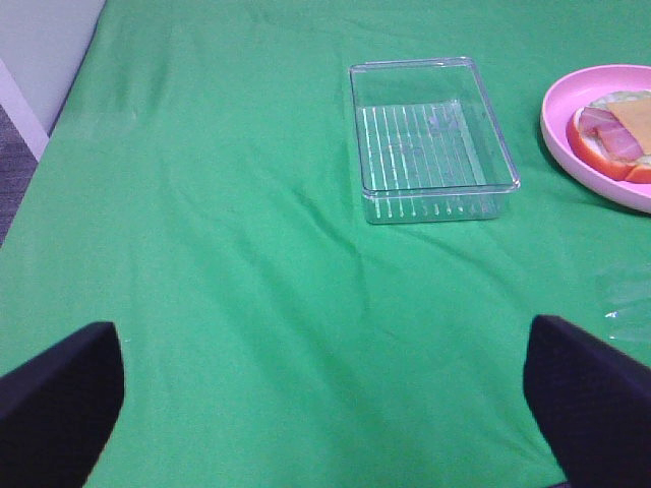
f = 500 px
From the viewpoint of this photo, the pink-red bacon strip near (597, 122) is 49.7 cm away.
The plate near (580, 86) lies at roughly 55.0 cm from the camera.
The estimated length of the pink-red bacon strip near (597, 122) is 7.3 cm.
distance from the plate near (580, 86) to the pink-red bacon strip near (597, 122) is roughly 7.3 cm
